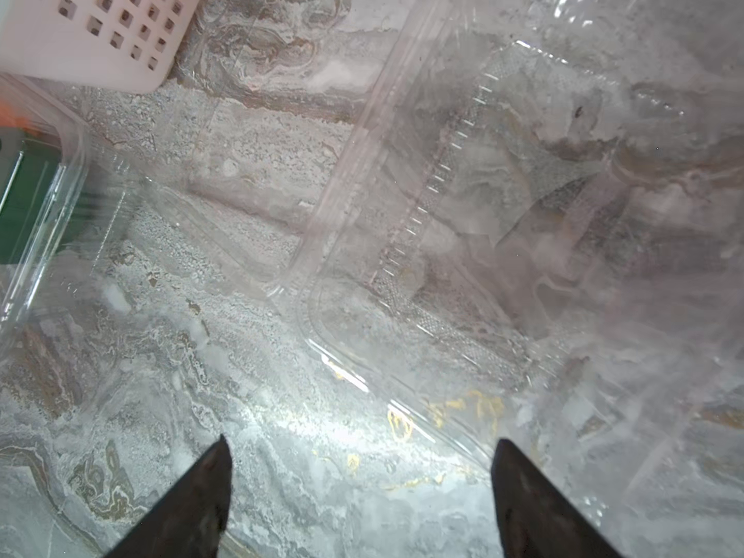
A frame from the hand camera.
The lateral and vertical move bringing the gripper in line with the white perforated plastic basket near (88,20) is 4.6 inches to the left and 4.2 inches up.
The forward distance from the fingertips along the approach axis to the white perforated plastic basket near (88,20) is 4.5 inches.
